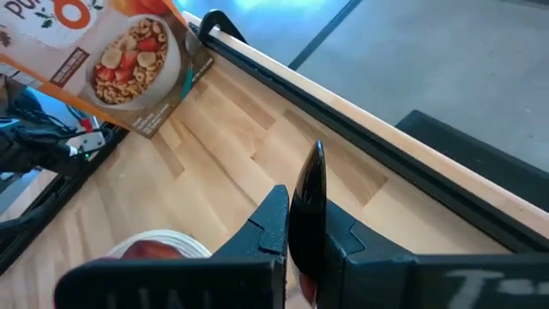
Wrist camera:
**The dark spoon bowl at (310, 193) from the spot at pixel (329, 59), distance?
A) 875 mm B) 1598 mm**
B

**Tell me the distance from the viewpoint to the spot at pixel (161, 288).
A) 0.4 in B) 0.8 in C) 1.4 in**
C

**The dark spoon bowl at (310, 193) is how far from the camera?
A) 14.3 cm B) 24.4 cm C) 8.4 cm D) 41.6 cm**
C

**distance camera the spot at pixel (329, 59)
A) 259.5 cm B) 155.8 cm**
B

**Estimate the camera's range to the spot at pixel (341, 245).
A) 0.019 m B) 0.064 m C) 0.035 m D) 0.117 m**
B

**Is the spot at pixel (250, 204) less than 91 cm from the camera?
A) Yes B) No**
A

